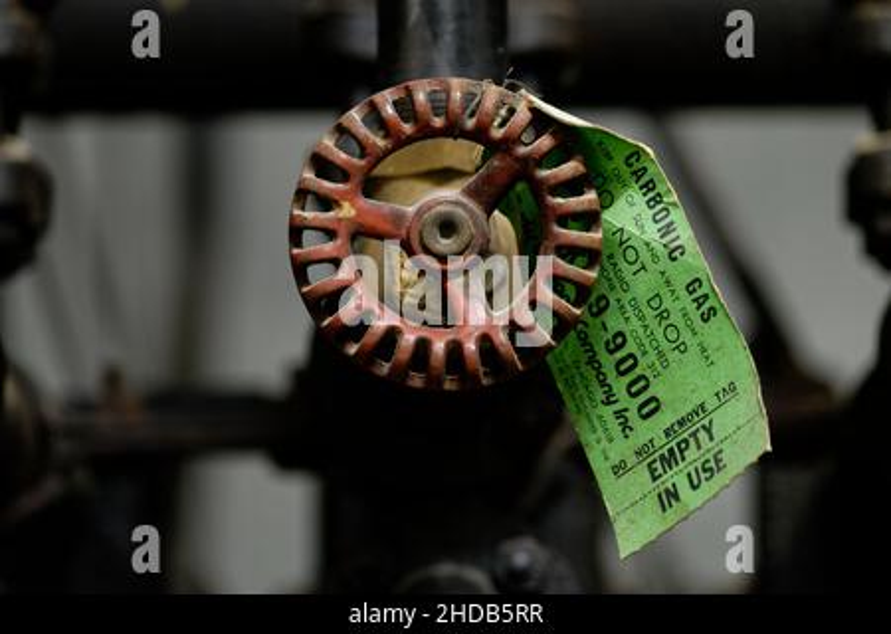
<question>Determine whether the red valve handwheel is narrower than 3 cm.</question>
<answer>No</answer>
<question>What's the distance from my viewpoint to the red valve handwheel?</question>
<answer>58.8 cm</answer>
